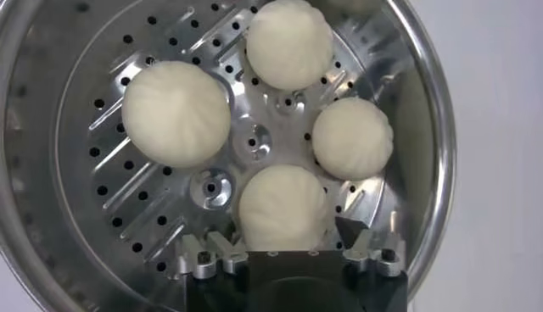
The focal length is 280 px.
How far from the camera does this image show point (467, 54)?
0.404 meters

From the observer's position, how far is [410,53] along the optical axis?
0.229m

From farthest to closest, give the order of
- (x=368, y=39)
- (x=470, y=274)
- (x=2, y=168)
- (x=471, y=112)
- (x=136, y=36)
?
(x=471, y=112) > (x=470, y=274) > (x=368, y=39) > (x=136, y=36) > (x=2, y=168)

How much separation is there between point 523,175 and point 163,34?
0.437 metres

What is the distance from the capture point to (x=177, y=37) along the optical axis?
22.9 cm

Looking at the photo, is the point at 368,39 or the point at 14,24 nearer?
the point at 14,24

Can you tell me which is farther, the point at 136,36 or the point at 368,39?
the point at 368,39

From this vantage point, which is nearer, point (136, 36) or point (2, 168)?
point (2, 168)

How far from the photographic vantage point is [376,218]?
0.264 meters

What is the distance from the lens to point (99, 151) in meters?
0.202

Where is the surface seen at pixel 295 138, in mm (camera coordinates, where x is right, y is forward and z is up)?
(20, 253, 20)

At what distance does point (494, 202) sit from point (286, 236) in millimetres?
304

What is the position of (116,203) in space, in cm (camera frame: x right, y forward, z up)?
(-11.4, 20.1, -3.1)

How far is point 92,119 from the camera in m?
0.201

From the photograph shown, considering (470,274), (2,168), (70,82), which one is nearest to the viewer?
(2,168)

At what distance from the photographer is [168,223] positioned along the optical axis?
0.697ft

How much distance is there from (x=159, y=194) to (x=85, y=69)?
105 millimetres

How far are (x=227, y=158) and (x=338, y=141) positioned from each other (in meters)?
0.092

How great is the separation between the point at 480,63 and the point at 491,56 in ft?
0.046

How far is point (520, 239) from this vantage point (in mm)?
341

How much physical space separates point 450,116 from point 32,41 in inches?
10.99

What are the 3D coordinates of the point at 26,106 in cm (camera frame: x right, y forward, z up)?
(-14.5, 16.2, 3.2)

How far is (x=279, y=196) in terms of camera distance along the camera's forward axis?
0.730 feet
